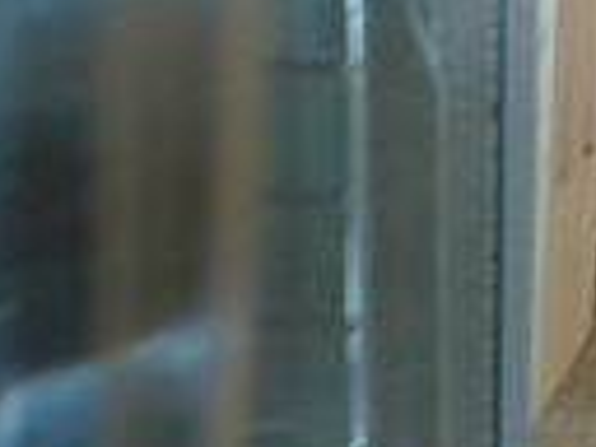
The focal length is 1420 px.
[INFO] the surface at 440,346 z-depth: 23.8 cm
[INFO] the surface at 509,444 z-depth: 25.6 cm
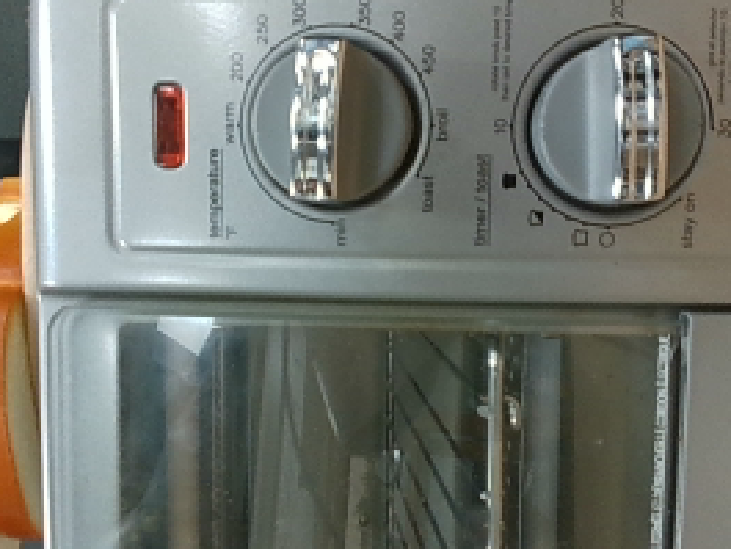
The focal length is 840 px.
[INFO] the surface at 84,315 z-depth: 20.7 cm
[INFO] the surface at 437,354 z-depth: 20.0 cm
